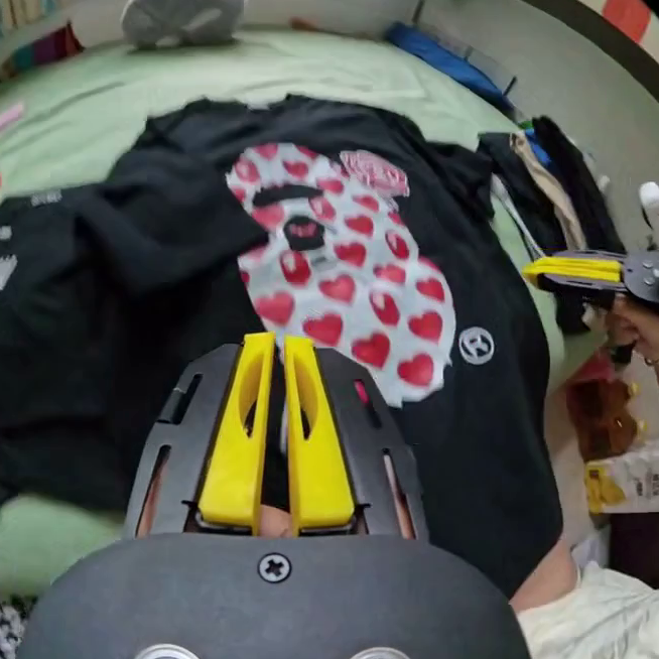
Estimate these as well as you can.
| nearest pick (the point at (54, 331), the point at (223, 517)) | point at (223, 517) |
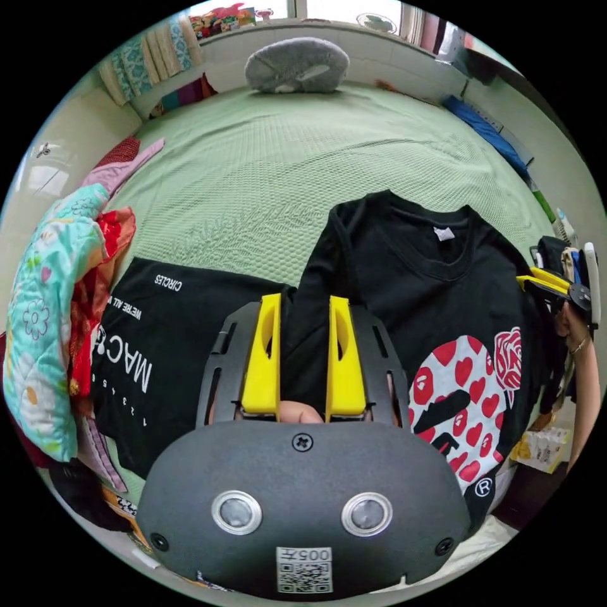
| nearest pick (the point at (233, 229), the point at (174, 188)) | point at (233, 229) |
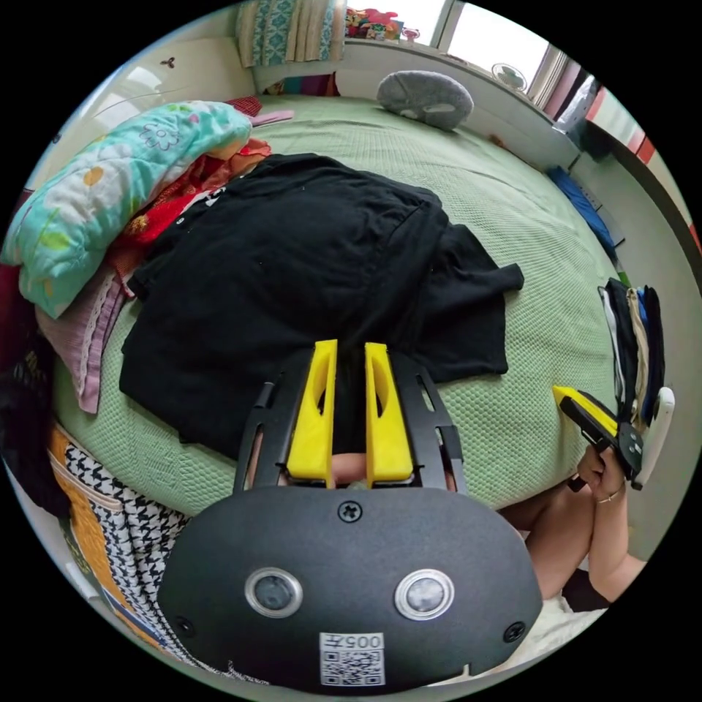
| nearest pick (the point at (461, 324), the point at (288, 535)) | point at (288, 535) |
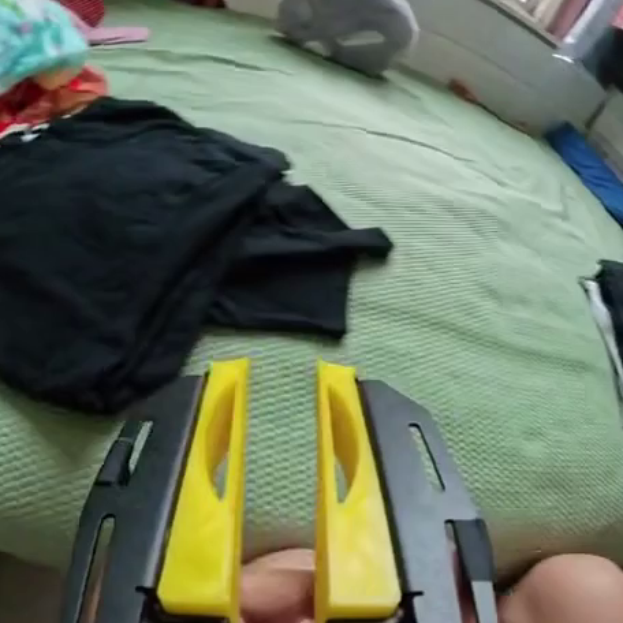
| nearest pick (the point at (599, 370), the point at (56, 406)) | point at (56, 406) |
